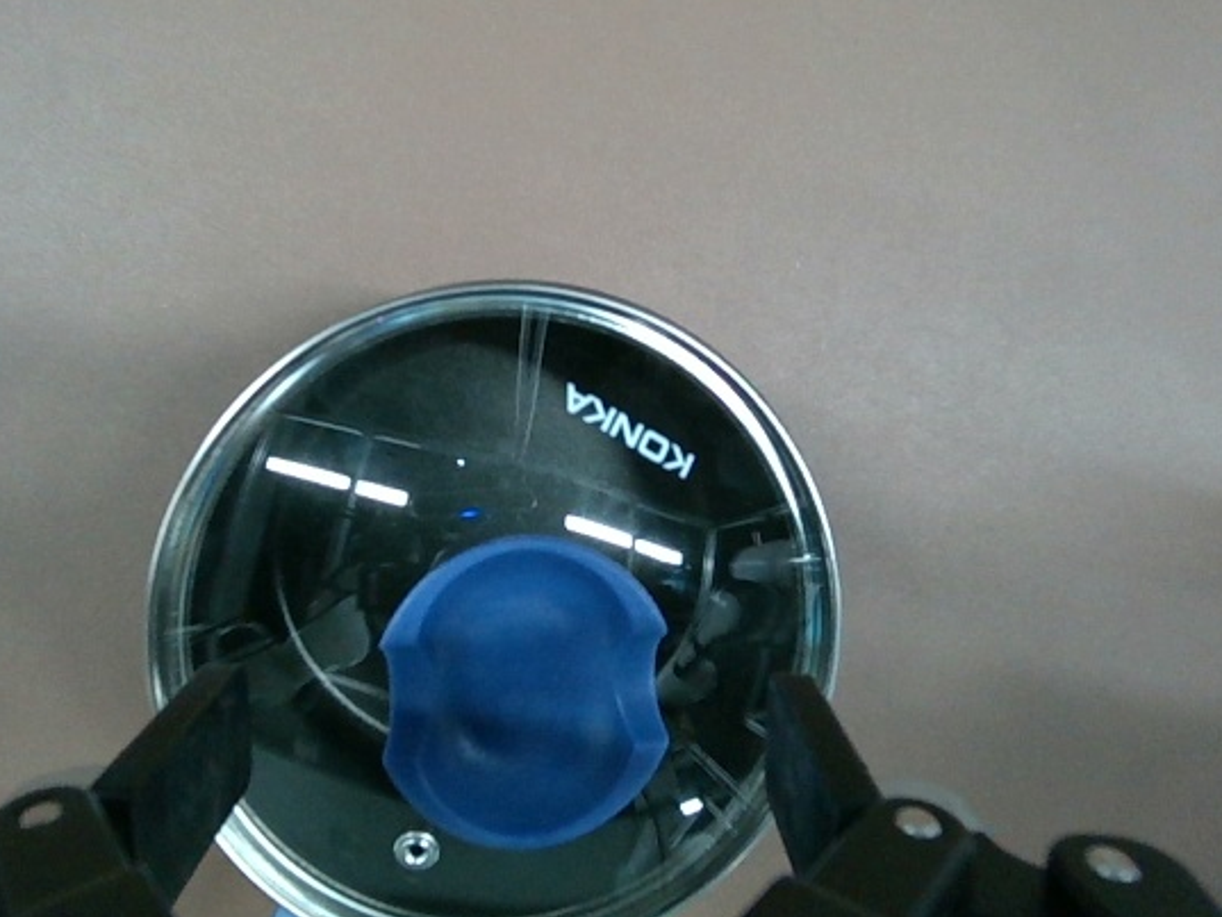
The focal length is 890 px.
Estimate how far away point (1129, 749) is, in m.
0.334
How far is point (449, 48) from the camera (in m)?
0.296
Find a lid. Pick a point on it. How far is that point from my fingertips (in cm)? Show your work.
Where the fingertips would meet: at (509, 723), depth ≈ 16.4 cm
Lid: at (515, 688), depth ≈ 17.4 cm
Forward = object depth - fingertip depth = 17.4 - 16.4 = 1.0 cm
Right of the fingertips ≈ 0.1 cm
Down from the fingertips ≈ -0.3 cm
Total distance = sqrt(forward^2 + right^2 + down^2) = sqrt(1.0^2 + 0.1^2 + (-0.3)^2) = 1.0 cm
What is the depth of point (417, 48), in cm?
29.5
